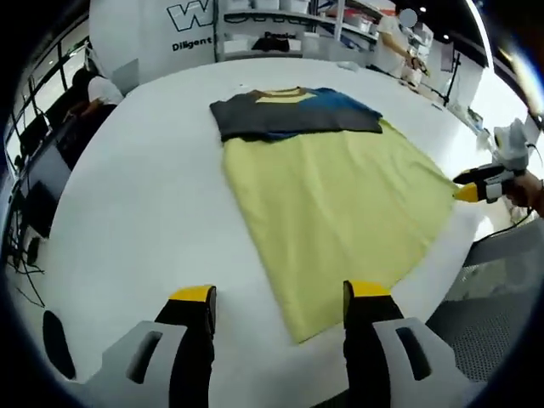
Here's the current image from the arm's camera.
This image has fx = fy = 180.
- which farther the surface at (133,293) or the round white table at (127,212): round white table at (127,212)
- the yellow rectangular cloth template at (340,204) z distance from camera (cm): 18.2
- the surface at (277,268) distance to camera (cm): 14.1
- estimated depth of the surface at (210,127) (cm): 26.6
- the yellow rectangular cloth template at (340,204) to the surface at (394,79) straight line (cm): 165.3
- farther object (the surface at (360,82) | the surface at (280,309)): surface at (360,82)
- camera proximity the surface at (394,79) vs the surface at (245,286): surface at (245,286)
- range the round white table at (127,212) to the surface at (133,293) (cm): 10.0
